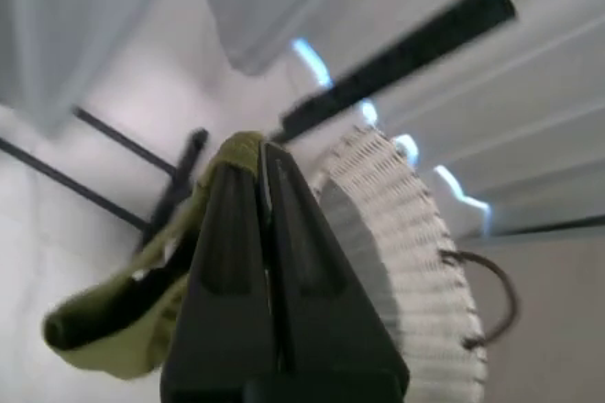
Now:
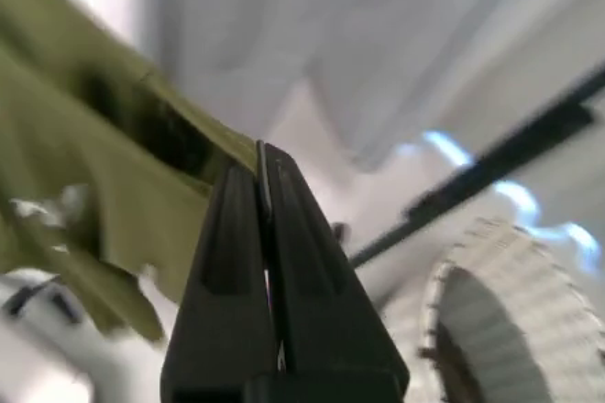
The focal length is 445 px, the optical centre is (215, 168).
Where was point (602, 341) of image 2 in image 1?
[442, 241]
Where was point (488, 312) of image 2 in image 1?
[347, 217]
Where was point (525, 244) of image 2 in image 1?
[389, 152]
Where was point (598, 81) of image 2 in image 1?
out of view
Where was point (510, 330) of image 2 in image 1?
[364, 233]
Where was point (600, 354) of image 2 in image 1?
[438, 252]
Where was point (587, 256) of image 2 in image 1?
[411, 161]
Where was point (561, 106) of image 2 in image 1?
out of view
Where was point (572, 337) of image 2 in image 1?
[418, 238]
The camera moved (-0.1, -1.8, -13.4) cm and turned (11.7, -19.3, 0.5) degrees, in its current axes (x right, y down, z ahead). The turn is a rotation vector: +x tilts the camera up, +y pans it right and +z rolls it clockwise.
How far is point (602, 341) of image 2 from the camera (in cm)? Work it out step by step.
Same point in image 1: (442, 241)
Lens distortion: too large to triangulate
Depth ≈ 62.9 cm
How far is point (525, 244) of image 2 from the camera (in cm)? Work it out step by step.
Same point in image 1: (389, 152)
Lens distortion: too large to triangulate
Depth ≈ 71.2 cm
